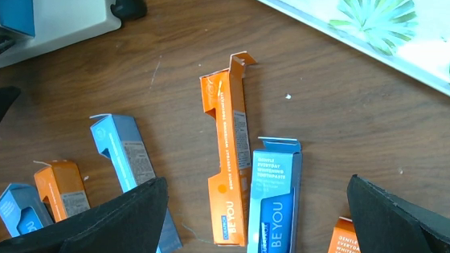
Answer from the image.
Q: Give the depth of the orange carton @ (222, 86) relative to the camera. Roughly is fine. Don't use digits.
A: eleven inches
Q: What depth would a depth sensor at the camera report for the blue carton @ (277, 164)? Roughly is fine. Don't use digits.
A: eleven inches
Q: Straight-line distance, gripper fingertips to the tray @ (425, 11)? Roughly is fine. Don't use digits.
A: nine inches
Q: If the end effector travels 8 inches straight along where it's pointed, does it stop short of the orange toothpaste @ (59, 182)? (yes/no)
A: no
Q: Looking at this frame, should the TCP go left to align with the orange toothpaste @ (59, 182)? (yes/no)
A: yes
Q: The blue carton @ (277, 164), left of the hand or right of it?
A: right
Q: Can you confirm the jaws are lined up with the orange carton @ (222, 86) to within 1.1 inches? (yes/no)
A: no
